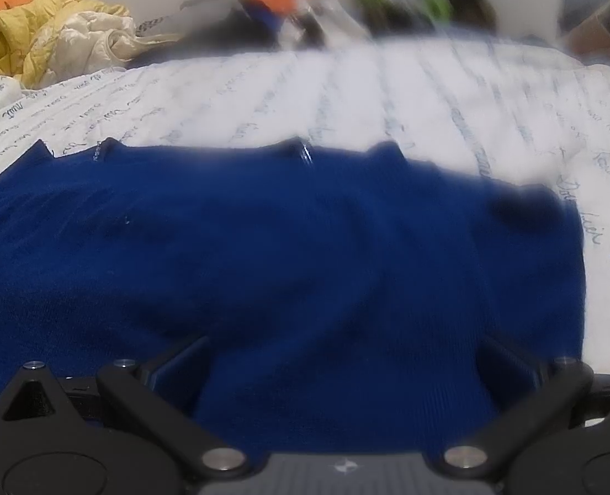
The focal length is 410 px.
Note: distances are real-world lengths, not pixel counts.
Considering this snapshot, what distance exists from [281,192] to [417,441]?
0.484 ft

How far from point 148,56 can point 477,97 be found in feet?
2.086

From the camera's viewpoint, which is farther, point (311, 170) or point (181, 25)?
point (181, 25)

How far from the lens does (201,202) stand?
207 millimetres

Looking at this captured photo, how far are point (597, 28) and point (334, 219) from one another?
5.137ft

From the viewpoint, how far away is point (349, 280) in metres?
0.165

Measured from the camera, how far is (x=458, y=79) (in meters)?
0.485

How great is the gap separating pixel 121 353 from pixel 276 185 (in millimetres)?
132

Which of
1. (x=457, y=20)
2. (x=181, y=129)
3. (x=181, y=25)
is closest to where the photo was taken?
(x=181, y=129)

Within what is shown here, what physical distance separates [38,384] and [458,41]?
83.8 centimetres

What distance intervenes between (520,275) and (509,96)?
36.0 cm

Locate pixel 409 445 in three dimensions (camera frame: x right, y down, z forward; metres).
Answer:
(0.031, 0.062, 0.115)

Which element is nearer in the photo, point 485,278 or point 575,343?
point 575,343

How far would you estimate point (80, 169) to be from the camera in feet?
0.974

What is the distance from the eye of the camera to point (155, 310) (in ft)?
0.508

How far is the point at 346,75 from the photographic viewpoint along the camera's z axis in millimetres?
506

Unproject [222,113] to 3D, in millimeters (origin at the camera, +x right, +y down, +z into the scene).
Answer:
(-86, -136, 402)

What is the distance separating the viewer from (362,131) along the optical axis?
342 mm

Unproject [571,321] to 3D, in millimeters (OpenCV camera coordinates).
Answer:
(110, 32, 145)

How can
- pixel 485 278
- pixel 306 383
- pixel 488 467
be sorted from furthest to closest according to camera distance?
pixel 485 278 → pixel 306 383 → pixel 488 467

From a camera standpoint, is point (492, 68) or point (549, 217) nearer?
point (549, 217)

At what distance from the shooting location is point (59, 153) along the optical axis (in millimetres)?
363

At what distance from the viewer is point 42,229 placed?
0.205m
